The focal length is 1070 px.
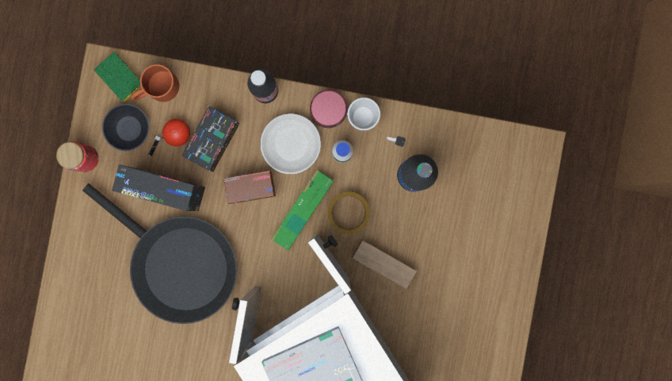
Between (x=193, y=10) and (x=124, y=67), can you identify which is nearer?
(x=124, y=67)

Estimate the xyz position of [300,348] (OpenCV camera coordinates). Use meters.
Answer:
(-0.066, 0.297, 2.001)

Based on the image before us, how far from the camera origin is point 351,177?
95.86 inches

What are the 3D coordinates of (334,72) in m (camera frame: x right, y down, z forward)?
(-0.006, -0.359, 3.259)

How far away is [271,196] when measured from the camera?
235.2 cm

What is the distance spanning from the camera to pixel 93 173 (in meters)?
2.435

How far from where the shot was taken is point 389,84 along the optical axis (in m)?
3.258

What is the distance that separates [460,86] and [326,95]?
95.1 cm

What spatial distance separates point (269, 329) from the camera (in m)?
2.428

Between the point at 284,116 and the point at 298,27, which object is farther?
the point at 298,27

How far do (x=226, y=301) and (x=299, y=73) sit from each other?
107.1 centimetres

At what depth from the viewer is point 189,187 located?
2.237 meters

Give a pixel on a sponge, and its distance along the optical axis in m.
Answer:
(118, 76), 2.410 m

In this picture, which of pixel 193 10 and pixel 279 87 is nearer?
pixel 279 87

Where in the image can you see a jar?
(77, 156)

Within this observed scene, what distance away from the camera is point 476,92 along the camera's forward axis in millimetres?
3258

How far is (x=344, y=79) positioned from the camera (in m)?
3.258

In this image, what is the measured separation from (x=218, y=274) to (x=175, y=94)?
1.374 feet

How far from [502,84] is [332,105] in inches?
39.65
